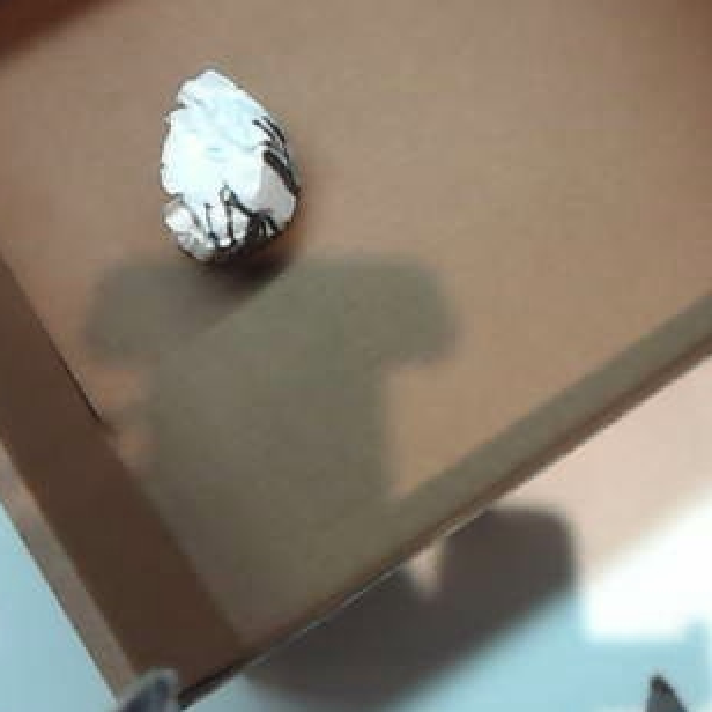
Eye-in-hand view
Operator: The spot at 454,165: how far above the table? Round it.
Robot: 0 inches
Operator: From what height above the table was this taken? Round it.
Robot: 10 inches
